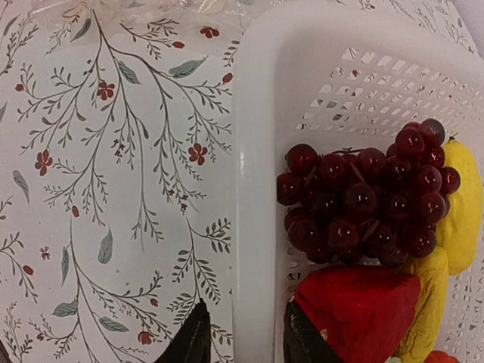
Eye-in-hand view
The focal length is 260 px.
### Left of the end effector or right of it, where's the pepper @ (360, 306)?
right

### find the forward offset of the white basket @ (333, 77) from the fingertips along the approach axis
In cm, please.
Still 6.4 cm.

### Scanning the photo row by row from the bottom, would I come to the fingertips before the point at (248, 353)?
No.

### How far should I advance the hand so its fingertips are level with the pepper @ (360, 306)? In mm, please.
13 mm from the fingertips.

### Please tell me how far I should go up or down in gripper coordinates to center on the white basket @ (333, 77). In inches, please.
Move 3.3 in up.

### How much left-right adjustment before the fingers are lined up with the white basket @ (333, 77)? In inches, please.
Should be 1.7 in to the right.

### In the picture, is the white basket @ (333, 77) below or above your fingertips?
In the picture, the white basket @ (333, 77) is above the fingertips.

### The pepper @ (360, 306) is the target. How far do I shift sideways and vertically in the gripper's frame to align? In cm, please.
It's 6.1 cm to the right and 2.2 cm down.

